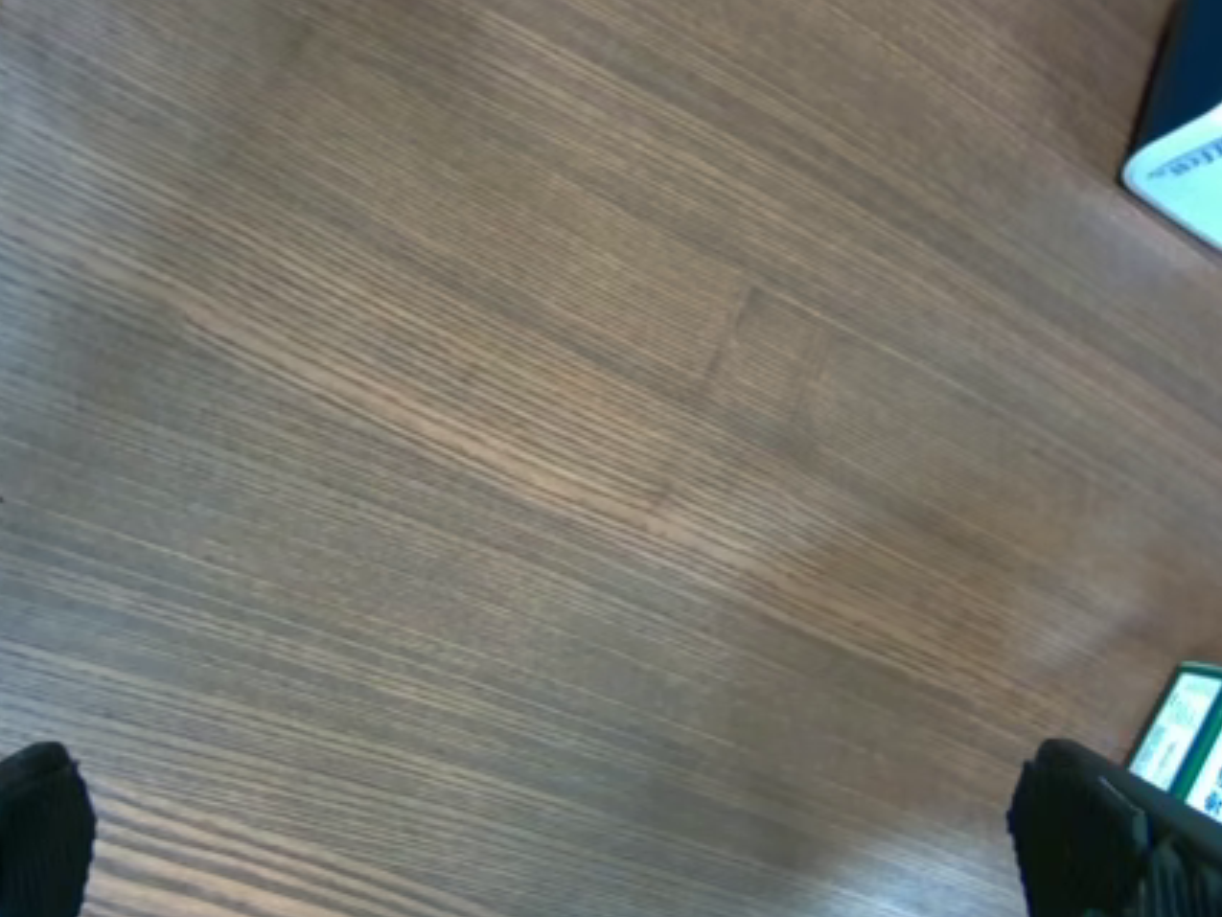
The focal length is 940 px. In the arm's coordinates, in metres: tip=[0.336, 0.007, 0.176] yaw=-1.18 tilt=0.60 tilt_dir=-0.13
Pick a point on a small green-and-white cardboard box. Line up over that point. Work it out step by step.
Small green-and-white cardboard box: at (1217, 722)
Where the gripper would land: (345, 610)
Gap right in the image ≈ 0.330 m
Gap up in the image ≈ -0.050 m
Image right, in the arm's axes = (cos(yaw), sin(yaw)) = (cos(-1.18), sin(-1.18)) = (0.381, -0.925)
Image up, in the arm's axes = (-sin(yaw), cos(yaw)) = (0.925, 0.381)
Move = gap right × image right + gap up × image up = 0.330 × (0.381, -0.925) + (-0.050) × (0.925, 0.381) = (0.079, -0.324) m
New position = tip + move = (0.336, 0.007) + (0.079, -0.324) = (0.415, -0.317) m
Distance to move = √(0.079² + (-0.324)²) = 0.333 m
Already lined up (within 0.02 m)? 0.333 ≥ 0.02, so no
